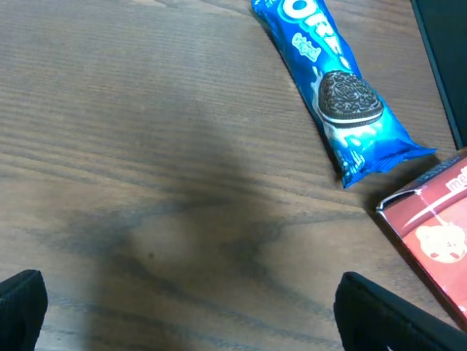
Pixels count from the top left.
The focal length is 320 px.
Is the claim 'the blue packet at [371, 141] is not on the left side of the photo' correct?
Yes.

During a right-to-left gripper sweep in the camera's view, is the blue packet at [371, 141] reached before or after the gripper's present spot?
Before.

